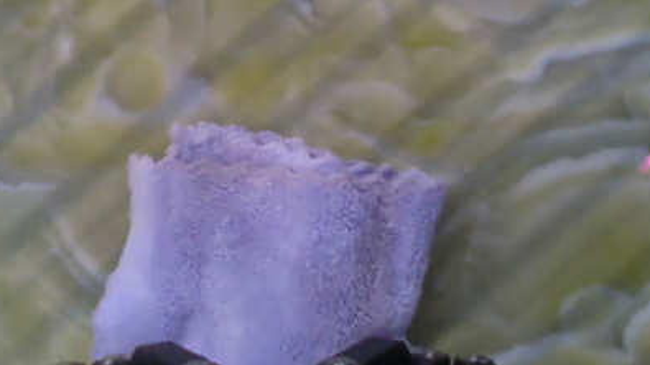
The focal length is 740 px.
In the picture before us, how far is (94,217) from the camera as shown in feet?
1.11

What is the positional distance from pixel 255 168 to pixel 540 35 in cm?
14.8

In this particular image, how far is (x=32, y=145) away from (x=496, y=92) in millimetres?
215

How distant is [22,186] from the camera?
13.12 inches

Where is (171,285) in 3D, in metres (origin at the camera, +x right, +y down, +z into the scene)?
(-0.064, 0.043, 0.311)

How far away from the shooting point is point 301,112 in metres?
0.34

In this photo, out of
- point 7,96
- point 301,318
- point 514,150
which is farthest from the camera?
point 514,150

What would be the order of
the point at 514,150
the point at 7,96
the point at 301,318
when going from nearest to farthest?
the point at 301,318, the point at 7,96, the point at 514,150

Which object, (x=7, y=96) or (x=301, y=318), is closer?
(x=301, y=318)

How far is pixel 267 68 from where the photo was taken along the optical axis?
0.34 m

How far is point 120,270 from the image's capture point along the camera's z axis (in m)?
0.32

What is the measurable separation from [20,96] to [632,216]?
289mm

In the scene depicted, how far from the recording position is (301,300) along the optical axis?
0.996 feet

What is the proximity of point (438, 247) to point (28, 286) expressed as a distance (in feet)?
0.62

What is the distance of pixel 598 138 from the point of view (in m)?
0.35

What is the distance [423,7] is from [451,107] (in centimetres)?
4.8

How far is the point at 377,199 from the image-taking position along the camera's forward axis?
307 mm

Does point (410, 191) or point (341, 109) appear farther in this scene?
point (341, 109)

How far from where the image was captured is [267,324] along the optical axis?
30.5 cm

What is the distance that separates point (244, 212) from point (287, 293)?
37 millimetres

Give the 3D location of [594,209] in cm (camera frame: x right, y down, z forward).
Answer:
(12.6, 1.2, 35.8)

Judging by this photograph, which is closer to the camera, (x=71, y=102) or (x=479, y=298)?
(x=71, y=102)

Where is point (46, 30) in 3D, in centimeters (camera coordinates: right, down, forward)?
(-12.6, -6.9, 32.8)
